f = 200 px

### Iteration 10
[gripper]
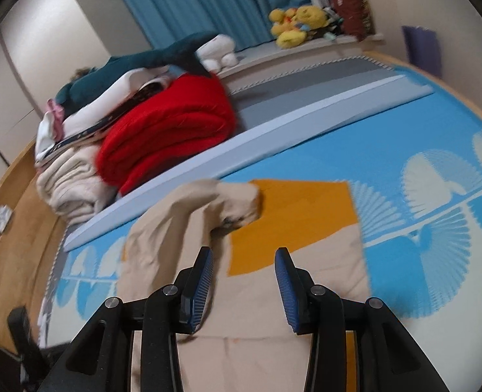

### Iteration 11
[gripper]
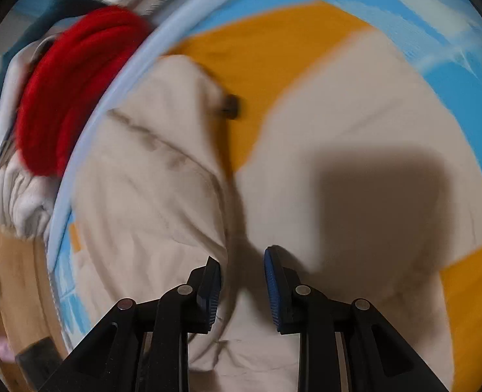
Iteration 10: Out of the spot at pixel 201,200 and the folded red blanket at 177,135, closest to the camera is the spot at pixel 201,200.
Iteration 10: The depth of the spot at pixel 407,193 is 28.0cm.
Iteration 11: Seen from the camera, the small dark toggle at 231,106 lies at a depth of 15.0cm.
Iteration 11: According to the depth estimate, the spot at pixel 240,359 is 11.6cm from the camera.
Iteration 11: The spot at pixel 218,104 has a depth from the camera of 15.3cm.
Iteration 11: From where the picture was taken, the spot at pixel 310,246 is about 11.0cm away.
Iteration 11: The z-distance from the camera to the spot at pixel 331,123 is 11.2cm.
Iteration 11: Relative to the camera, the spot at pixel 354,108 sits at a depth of 10.5cm.
